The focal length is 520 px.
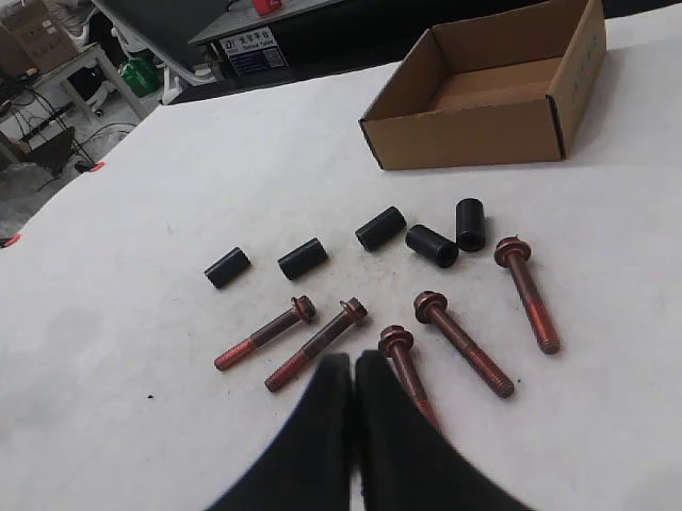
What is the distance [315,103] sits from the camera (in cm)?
61.8

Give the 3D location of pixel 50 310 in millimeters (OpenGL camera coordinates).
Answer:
(-290, -76, -519)

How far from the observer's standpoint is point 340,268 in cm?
37.1

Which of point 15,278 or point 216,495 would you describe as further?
point 15,278

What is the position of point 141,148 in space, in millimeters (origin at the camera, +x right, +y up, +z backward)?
(-303, 125, -778)

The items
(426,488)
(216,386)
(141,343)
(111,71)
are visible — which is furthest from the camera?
(111,71)

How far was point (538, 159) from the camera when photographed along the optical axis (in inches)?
14.38

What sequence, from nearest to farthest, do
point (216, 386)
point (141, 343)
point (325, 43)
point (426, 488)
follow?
point (426, 488) → point (216, 386) → point (141, 343) → point (325, 43)

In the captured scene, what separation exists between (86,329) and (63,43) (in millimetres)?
2391

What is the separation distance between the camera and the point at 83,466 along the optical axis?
1.109 feet

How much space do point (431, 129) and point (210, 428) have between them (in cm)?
25.6

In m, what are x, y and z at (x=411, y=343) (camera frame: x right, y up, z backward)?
(0.037, -0.061, -0.291)

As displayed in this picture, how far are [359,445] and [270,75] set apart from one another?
0.798m

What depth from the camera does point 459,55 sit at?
1.703 ft

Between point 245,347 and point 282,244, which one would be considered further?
point 282,244

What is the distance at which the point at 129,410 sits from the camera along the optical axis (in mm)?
359

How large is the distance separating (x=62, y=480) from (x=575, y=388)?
316 millimetres

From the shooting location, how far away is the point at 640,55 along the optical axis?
39.8 cm

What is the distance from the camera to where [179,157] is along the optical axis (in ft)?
2.241

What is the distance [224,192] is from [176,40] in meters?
1.070

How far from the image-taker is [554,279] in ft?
0.926

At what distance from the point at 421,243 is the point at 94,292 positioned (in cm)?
34.4

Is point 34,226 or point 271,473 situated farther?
point 34,226
